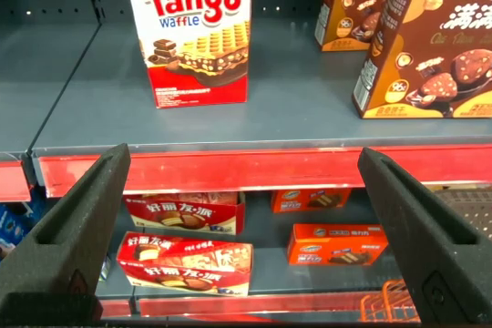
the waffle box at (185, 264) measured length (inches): 9.1
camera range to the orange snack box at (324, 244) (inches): 22.0
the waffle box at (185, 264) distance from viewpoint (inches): 19.7
